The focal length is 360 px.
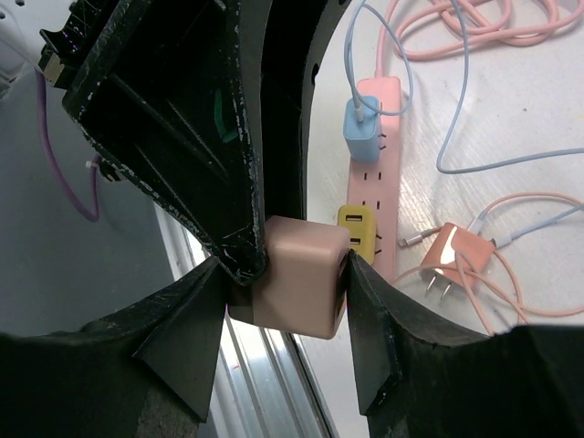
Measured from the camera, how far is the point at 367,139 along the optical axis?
0.292m

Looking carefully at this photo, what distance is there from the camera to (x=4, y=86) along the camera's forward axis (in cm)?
58.5

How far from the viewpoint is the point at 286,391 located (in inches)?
12.23

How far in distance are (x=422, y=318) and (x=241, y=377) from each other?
0.286 meters

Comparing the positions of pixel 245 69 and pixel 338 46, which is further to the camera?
pixel 338 46

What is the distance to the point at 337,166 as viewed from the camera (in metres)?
0.369

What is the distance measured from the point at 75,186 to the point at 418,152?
16.76 inches

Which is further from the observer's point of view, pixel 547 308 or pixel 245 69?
pixel 547 308

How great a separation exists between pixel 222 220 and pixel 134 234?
335 mm

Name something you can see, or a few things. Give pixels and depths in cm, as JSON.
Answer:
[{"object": "pink power strip", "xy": [382, 161], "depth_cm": 32.6}]

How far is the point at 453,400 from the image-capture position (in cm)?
4.5

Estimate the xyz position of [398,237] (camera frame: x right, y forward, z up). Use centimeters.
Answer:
(9.0, 32.7, -1.9)

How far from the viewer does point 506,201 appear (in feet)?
1.019

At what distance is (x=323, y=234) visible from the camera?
5.20 inches

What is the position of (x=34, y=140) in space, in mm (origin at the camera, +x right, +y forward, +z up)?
(-389, 519, 112)

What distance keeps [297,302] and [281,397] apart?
222mm

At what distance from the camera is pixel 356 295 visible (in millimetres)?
98

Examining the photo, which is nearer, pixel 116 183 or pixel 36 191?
pixel 116 183
